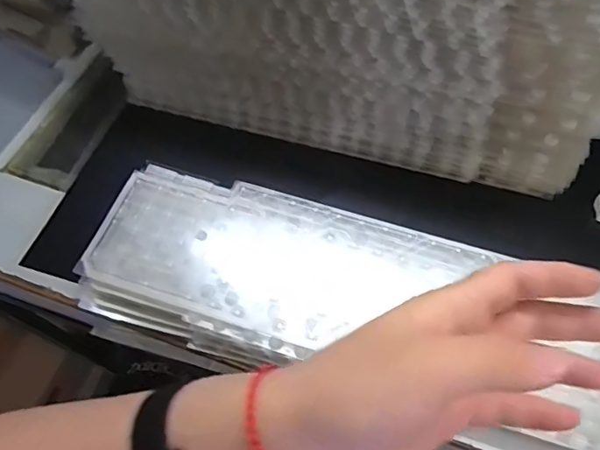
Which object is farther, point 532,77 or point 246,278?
point 246,278

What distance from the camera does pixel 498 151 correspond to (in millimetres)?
411

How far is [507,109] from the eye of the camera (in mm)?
373

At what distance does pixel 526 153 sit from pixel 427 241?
0.392 feet

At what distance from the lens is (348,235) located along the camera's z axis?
390 mm

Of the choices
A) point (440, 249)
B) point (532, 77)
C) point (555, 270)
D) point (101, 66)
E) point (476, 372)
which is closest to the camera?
point (476, 372)

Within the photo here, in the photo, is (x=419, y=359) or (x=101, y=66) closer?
(x=419, y=359)

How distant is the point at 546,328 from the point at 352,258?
170mm

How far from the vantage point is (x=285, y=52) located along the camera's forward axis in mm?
380

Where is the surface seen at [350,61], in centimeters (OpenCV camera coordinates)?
(3.8, -11.6, 36.8)

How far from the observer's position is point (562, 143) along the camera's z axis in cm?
39.2

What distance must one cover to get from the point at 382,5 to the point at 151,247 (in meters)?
0.237

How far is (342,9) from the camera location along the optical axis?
330 millimetres

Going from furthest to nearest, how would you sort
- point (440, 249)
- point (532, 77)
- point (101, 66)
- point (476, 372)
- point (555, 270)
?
1. point (101, 66)
2. point (440, 249)
3. point (532, 77)
4. point (555, 270)
5. point (476, 372)

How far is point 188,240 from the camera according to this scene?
15.61 inches

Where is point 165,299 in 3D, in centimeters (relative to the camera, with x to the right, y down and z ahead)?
(-9.4, 5.5, 37.7)

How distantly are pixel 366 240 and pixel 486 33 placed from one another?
0.164m

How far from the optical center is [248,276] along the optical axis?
1.232ft

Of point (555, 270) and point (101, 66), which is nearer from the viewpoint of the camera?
point (555, 270)

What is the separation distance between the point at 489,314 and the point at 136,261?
0.891ft

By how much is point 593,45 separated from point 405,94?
5.32 inches

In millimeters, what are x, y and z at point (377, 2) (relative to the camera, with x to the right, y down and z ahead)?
(49, -137, 316)

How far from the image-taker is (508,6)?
11.29 inches
